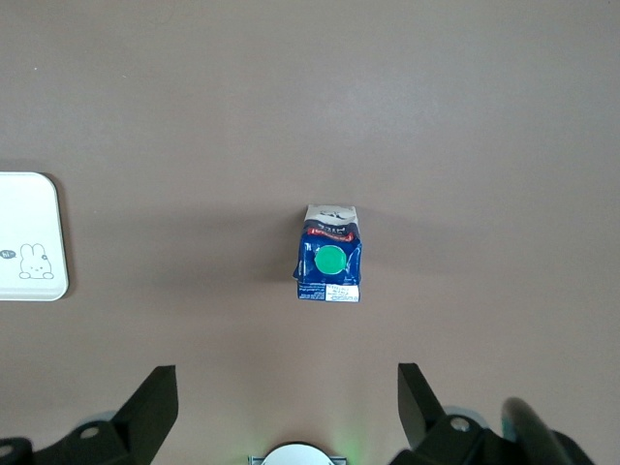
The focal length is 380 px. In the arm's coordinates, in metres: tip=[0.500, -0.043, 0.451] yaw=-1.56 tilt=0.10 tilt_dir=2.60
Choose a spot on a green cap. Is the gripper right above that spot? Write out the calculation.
Green cap: at (330, 259)
Where the gripper would land: (312, 238)
Error right in the image ≈ 0.021 m
Error up in the image ≈ -0.018 m
Image right, in the arm's axes = (cos(yaw), sin(yaw)) = (cos(-1.56), sin(-1.56)) = (0.011, -1.000)
Image up, in the arm's axes = (-sin(yaw), cos(yaw)) = (1.000, 0.011)
Move = error right · image right + error up · image up = 0.021 · (0.011, -1.000) + (-0.018) · (1.000, 0.011) = (-0.018, -0.021) m
Goal = tip + move = (0.500, -0.043) + (-0.018, -0.021) = (0.482, -0.064) m
Distance to move = √((-0.018)² + (-0.021)²) = 0.028 m
Lined up (within 0.02 m)? 0.028 ≥ 0.02, so no
